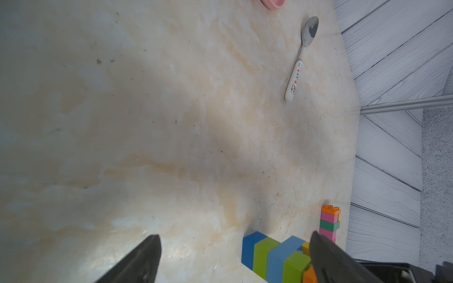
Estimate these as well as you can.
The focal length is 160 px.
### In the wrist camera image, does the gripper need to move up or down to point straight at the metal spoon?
up

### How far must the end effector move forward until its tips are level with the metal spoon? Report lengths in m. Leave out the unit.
0.300

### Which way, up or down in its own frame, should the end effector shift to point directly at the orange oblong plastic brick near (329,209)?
down

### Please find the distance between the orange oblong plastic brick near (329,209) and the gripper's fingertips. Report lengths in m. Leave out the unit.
0.411

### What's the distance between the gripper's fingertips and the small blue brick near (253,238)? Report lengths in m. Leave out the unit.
0.130

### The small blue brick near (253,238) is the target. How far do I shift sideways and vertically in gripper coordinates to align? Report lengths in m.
0.029 to the right, then 0.102 down

